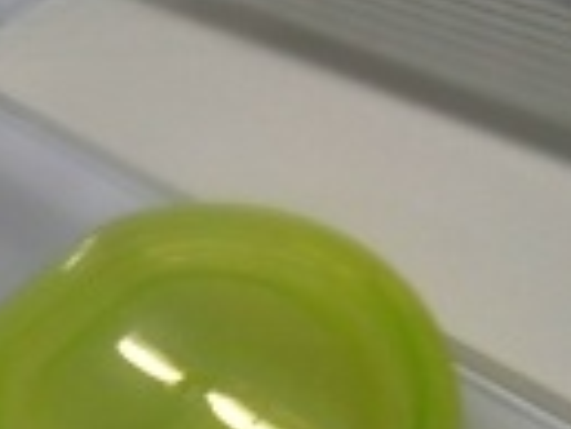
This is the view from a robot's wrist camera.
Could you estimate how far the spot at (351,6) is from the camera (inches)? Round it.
15 inches.
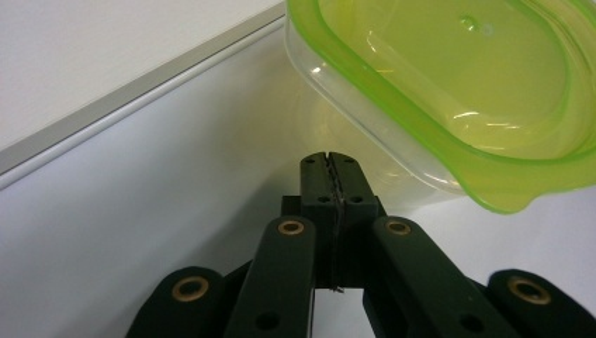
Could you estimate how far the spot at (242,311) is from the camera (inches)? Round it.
2 inches.
